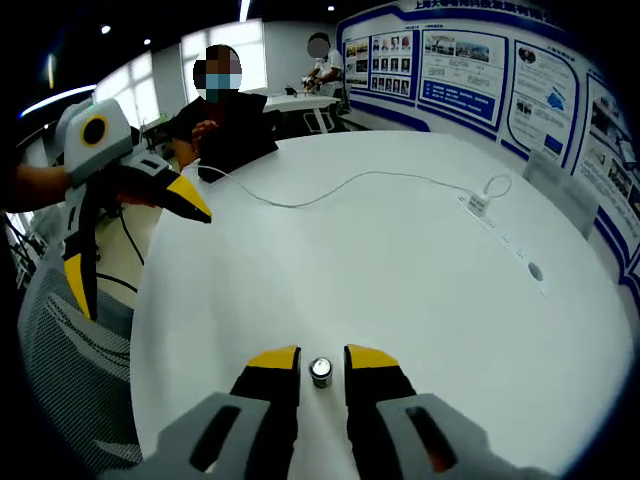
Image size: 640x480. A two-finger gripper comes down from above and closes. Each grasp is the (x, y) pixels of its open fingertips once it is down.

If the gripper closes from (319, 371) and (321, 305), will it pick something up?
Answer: No

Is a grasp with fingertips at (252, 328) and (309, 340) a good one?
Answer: No

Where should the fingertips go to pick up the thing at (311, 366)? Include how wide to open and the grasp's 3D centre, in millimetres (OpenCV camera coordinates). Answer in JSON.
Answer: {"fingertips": [[297, 378], [345, 371]], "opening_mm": 36, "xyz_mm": [-2, 95, 135]}

